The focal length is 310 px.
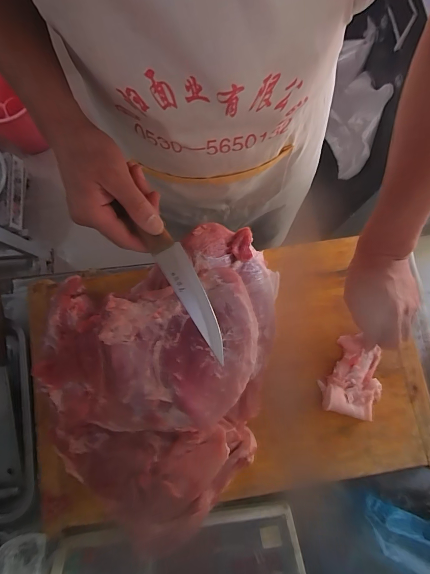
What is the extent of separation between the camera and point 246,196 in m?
0.591

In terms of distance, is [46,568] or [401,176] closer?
[401,176]

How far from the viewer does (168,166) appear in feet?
1.420

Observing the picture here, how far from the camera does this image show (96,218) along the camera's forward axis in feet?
0.994

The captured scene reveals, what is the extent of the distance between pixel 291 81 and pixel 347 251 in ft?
0.945

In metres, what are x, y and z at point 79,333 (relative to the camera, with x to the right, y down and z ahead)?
(-0.163, 0.056, 0.370)

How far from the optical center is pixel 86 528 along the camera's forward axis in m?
0.448

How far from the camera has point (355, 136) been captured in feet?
2.929

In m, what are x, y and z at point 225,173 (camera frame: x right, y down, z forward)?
(0.016, -0.170, 0.460)

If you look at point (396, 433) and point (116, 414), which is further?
point (396, 433)

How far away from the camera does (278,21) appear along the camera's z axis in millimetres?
211

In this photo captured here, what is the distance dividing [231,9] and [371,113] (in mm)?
808

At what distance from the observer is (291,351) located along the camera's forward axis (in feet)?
1.581

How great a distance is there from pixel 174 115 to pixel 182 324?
0.225 m

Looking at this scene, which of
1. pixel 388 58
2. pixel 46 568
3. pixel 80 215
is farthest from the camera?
pixel 388 58

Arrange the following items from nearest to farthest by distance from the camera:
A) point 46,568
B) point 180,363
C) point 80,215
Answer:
point 80,215 → point 180,363 → point 46,568

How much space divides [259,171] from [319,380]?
333mm

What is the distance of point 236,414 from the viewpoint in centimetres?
42.6

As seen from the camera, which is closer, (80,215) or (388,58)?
(80,215)

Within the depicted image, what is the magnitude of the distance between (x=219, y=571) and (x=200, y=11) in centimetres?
59.1

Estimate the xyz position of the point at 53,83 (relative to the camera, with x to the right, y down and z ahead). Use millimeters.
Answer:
(-155, -196, 294)

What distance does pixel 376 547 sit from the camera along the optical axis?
38.1 centimetres

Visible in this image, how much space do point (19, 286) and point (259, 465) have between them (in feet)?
1.637
